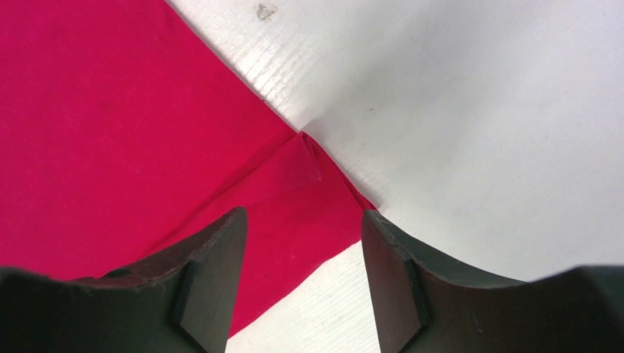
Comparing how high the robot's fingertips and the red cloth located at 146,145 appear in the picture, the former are lower.
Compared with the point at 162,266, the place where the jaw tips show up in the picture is higher.
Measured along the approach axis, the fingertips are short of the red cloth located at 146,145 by 0.07 metres.
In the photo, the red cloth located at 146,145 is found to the left of the gripper.
